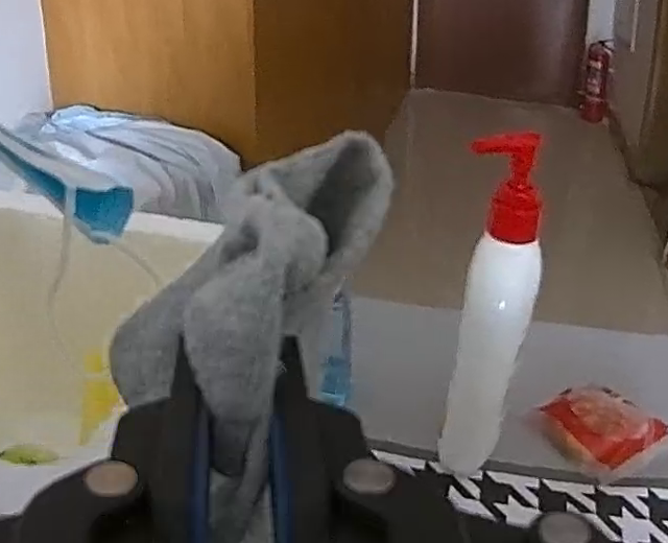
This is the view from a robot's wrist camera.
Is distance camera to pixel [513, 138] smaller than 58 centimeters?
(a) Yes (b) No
(a) Yes
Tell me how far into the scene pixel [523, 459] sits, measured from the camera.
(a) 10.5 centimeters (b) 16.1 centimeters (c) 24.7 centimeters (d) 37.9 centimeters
(d) 37.9 centimeters
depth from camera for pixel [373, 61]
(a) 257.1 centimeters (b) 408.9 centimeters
(a) 257.1 centimeters
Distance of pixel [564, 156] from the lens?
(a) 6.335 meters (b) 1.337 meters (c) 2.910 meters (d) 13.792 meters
(c) 2.910 meters
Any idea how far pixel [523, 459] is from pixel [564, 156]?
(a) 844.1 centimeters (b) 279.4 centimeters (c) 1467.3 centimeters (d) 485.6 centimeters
(b) 279.4 centimeters
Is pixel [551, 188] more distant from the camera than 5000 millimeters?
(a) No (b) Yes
(a) No
